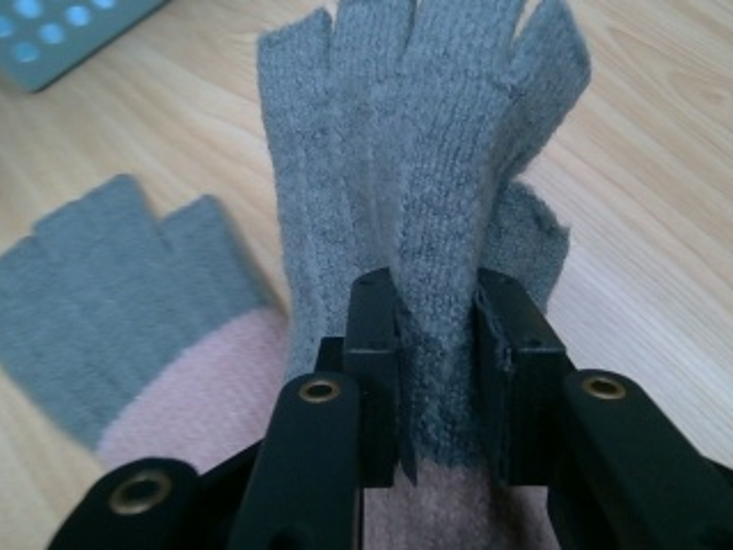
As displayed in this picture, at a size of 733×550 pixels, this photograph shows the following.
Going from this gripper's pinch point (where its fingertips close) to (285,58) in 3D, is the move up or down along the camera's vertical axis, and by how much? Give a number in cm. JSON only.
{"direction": "up", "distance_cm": 5.6}

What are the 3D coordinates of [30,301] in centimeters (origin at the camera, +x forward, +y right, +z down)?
(22.1, -14.5, 1.1)

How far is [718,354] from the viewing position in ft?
0.64

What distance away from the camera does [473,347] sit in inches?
3.51

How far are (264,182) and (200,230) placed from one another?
0.04 metres

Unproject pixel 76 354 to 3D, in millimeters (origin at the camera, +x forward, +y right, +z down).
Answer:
(212, -120, 33)

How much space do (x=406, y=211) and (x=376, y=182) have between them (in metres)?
0.01

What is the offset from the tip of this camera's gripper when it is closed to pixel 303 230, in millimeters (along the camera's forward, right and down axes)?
(1, -28, -17)

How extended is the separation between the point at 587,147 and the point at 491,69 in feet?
0.54

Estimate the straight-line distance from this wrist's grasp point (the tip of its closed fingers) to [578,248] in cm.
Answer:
12.9

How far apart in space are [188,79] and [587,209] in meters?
0.21

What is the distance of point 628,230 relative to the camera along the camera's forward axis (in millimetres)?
213

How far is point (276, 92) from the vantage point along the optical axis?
11.3cm

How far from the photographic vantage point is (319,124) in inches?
4.31

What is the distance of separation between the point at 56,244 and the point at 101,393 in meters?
0.07

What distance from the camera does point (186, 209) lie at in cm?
23.0

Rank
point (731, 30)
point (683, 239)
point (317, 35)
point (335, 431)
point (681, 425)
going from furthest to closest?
point (731, 30) → point (683, 239) → point (681, 425) → point (317, 35) → point (335, 431)

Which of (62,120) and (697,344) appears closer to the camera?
(697,344)

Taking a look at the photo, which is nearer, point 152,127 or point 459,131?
point 459,131

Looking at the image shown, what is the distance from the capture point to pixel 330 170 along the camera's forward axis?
0.358 ft

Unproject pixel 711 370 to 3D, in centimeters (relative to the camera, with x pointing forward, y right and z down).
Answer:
(19.2, 13.9, 3.8)

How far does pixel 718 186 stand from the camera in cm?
21.6

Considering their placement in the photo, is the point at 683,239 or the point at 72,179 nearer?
the point at 683,239

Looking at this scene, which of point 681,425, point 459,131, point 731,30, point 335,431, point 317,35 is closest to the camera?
point 335,431

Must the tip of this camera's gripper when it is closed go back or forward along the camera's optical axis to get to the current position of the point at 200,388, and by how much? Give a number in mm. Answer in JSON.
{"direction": "forward", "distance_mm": 93}

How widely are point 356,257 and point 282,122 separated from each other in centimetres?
3.5

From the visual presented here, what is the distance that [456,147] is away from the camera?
89 millimetres
